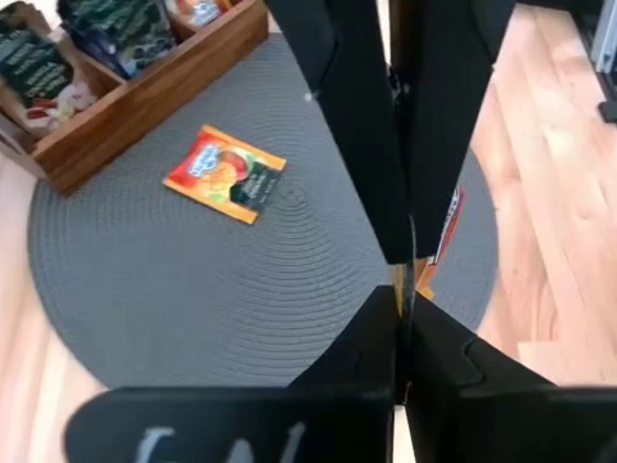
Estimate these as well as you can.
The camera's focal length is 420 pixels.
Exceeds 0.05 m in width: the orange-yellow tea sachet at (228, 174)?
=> Yes.
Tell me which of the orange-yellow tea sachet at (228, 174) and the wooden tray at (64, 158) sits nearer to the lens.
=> wooden tray
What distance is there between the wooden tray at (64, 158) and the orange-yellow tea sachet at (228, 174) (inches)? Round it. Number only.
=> 4
